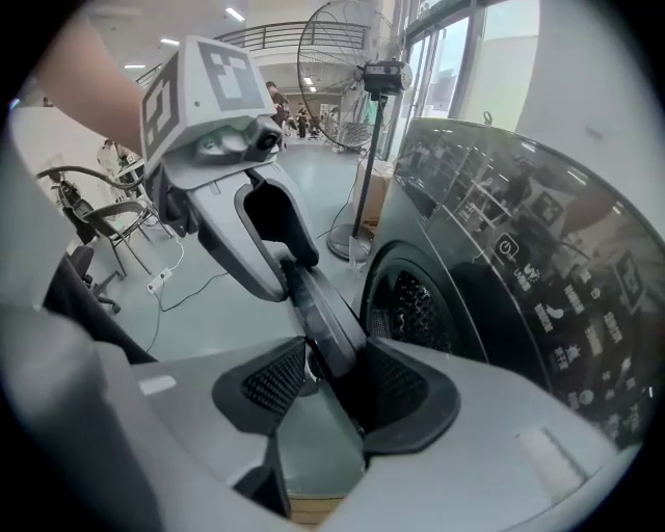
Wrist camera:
The distance from the camera to point (386,147) comes out to 237 cm.
Of point (458,223) and point (219,204), the more distant from the viewpoint is point (458,223).
The estimated depth of point (368,219) from the camera is 125 cm.
For point (397,136) versus point (282,178), closer to the camera is point (282,178).
The Euclidean distance from point (368,219) to point (219,204) measures 126 cm.
From the viewpoint of this photo, point (448,140) is 13 cm away.
